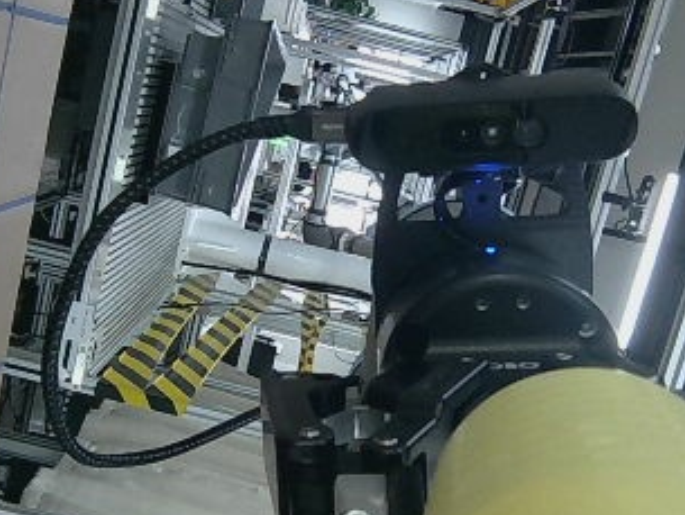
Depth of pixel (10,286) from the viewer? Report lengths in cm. About 141.7 cm
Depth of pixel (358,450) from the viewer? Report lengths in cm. About 23.6 cm
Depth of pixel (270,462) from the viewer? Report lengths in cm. About 25.3 cm
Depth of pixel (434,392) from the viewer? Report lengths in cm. About 26.0 cm
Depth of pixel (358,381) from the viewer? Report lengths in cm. About 30.5 cm
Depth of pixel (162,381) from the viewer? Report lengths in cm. About 222.7 cm
